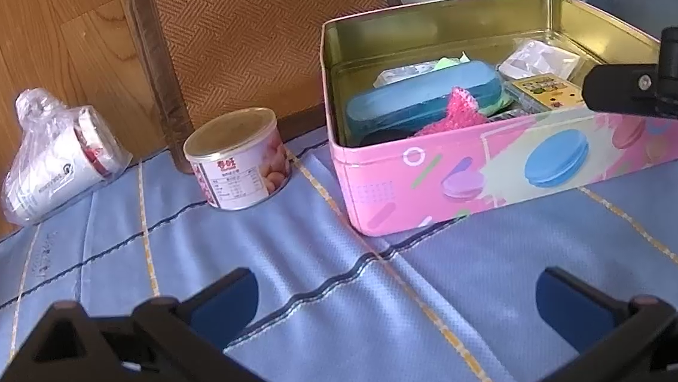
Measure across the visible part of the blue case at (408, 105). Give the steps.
True size ≈ 13.9 cm
Edges: (347, 124), (500, 78)
Size in the image = √((500 − 347)² + (124 − 78)²) = 160 px
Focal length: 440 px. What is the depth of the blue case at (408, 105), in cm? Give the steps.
Distance = focal length × true size / size in the image = 440 × 13.9 / 160 = 38.2 cm
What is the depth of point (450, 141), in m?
0.262
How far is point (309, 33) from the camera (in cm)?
56.6
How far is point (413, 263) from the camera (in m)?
0.270
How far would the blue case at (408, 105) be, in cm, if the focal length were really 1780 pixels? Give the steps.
Distance = focal length × true size / size in the image = 1780 × 13.9 / 160 = 154.6 cm
